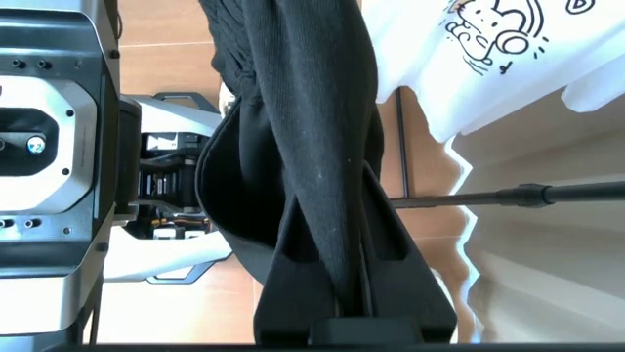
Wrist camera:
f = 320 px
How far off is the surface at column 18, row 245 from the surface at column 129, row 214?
14.8 cm
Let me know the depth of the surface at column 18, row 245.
34.2 cm
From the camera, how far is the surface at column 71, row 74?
38.0 cm
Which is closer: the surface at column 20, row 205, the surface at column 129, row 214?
the surface at column 20, row 205
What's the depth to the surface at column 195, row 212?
101.4 cm
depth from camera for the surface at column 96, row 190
37.7 cm
